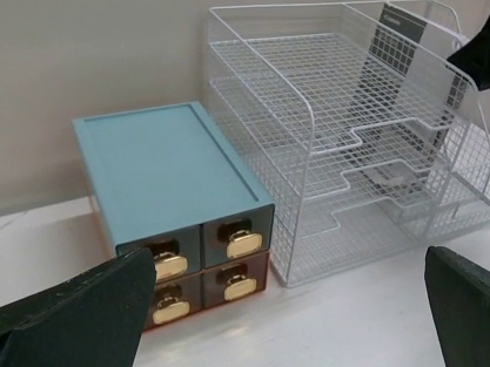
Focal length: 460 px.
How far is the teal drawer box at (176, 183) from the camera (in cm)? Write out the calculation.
True size: about 16.1 cm
Edge pixels: (97, 206), (245, 164)
Size in pixels = sqrt((245 - 97)^2 + (206 - 164)^2) = 154 px
Distance from the camera = focal length * true size / size in pixels = 460 * 16.1 / 154 = 48.1 cm
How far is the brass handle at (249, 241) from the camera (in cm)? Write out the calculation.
True size: about 3.7 cm
Edge pixels: (227, 246), (262, 239)
Size in pixels = sqrt((262 - 227)^2 + (246 - 239)^2) = 36 px
Distance from the camera = focal length * true size / size in pixels = 460 * 3.7 / 36 = 47.3 cm
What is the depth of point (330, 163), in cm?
79.5
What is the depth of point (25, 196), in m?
0.651
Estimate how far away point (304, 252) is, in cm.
63.2
